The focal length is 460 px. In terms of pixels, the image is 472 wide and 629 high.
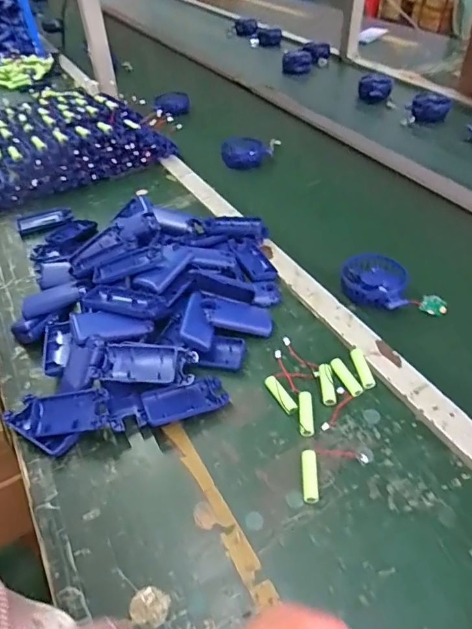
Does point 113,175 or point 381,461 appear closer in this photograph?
point 381,461

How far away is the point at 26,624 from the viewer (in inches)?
12.64

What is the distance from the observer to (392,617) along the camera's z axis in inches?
14.99

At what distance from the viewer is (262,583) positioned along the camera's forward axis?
404 millimetres

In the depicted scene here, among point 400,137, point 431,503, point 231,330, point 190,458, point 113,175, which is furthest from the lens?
point 400,137

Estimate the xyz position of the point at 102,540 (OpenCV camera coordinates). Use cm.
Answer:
(-12.7, 21.5, 44.1)

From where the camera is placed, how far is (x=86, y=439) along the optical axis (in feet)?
1.700

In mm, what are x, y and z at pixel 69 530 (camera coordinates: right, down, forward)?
(-162, 209, 450)

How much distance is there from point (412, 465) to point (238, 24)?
5.802ft

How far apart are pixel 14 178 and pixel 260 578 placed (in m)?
0.802

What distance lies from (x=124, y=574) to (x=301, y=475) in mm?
188

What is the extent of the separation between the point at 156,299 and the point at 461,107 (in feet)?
2.941

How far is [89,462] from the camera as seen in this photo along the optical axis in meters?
0.504

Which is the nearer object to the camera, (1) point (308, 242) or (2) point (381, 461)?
(2) point (381, 461)

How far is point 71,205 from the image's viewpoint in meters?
0.864

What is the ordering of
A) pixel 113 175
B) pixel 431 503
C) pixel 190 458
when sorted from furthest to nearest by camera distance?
pixel 113 175, pixel 190 458, pixel 431 503

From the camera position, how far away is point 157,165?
956 mm

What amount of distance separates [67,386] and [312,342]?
0.988ft

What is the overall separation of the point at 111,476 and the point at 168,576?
12.1cm

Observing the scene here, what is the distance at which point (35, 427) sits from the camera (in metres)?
0.527

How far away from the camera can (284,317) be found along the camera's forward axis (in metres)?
0.629

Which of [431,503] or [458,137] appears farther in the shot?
[458,137]

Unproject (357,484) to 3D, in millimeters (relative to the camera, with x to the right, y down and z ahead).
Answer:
(121, 169, 462)
